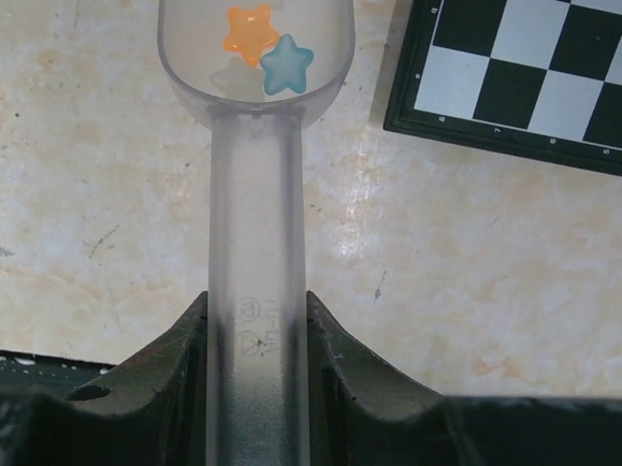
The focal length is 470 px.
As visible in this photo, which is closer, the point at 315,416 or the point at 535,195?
the point at 315,416

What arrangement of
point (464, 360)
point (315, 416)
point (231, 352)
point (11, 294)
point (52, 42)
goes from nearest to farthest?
point (315, 416)
point (231, 352)
point (52, 42)
point (11, 294)
point (464, 360)

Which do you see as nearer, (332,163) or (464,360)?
(332,163)

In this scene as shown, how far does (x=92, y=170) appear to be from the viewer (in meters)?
0.293

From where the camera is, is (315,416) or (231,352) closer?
(315,416)

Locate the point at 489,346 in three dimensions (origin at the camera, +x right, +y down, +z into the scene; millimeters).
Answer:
(133, 85, 360)

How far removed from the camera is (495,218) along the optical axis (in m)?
0.329

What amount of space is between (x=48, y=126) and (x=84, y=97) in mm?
30

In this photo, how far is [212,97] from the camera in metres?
0.130

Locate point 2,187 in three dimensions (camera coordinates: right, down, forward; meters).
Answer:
(-0.204, -0.030, 0.290)

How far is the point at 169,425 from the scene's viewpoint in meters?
0.062

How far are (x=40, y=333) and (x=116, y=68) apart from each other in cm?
19.8

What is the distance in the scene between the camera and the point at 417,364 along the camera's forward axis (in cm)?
35.9

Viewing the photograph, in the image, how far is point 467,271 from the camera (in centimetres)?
33.9

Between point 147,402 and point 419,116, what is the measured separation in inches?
10.03

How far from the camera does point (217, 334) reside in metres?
0.111

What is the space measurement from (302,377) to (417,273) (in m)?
0.232

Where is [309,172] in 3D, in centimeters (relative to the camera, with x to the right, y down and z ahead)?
(-0.1, -4.0, 30.7)

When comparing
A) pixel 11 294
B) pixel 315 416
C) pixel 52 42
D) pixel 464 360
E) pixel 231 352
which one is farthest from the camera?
pixel 464 360

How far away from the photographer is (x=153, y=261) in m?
0.315

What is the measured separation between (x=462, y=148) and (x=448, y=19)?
0.268ft

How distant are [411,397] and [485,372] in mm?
328

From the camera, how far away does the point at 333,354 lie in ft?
0.302
